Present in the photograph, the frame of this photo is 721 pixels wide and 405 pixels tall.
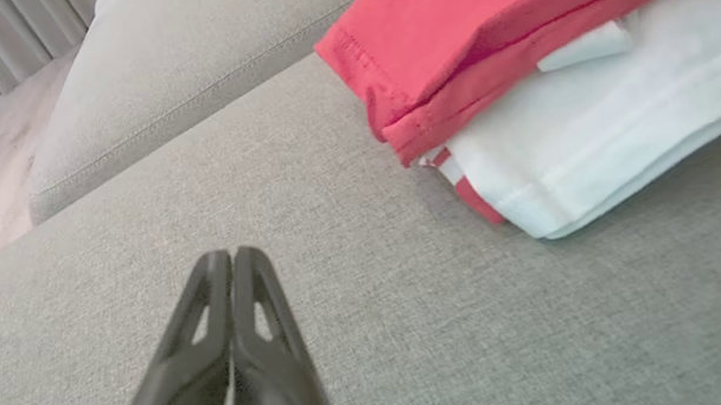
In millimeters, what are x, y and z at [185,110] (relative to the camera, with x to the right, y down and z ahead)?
(-193, -103, 628)

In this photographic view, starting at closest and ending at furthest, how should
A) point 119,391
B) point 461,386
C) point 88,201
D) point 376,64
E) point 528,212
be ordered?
point 461,386
point 528,212
point 119,391
point 376,64
point 88,201

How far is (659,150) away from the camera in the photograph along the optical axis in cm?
19.5

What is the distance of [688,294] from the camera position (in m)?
0.18

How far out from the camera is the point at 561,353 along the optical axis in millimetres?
179

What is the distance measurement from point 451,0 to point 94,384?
0.725 feet

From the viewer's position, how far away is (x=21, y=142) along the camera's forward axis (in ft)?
7.34

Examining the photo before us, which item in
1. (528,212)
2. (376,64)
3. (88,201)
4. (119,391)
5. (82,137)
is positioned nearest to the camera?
(528,212)

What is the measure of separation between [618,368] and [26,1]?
396.4 cm

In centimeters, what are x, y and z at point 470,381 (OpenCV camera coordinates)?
(3.1, 5.3, 18.2)

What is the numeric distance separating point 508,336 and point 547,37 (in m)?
0.10

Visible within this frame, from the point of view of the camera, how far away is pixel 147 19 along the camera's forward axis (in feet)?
2.87

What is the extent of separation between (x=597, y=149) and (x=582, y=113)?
0.01 m

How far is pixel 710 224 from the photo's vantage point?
194 mm

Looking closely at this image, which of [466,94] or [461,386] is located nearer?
[461,386]

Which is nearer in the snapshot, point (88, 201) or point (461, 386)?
point (461, 386)

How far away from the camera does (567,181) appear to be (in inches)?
8.08

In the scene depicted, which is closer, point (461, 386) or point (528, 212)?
point (461, 386)

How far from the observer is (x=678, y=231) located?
19.6 centimetres

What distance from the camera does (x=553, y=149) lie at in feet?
0.69

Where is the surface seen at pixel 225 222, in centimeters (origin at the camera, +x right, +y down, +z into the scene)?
(-6.7, 1.0, 28.8)

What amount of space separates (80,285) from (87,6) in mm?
3677

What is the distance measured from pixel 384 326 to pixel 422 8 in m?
0.14
